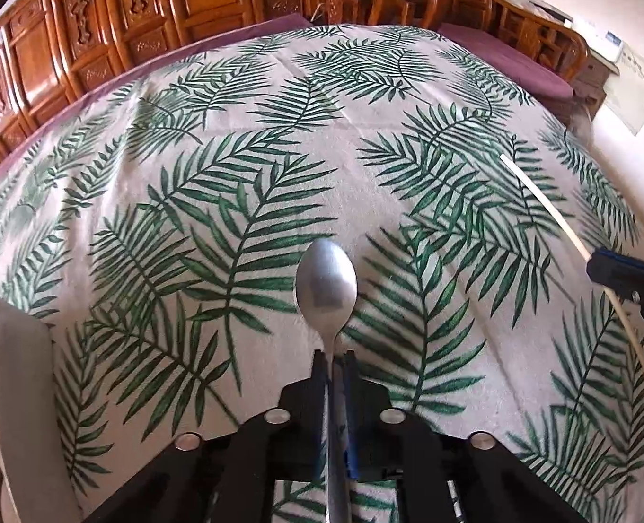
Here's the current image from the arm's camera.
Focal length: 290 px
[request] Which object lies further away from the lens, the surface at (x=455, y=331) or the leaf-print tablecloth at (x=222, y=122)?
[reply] The leaf-print tablecloth at (x=222, y=122).
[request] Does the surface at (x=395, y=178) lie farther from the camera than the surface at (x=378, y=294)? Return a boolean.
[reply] True
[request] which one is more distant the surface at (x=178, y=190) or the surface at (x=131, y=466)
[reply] The surface at (x=178, y=190).
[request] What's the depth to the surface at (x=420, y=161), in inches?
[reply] 7.5 inches.
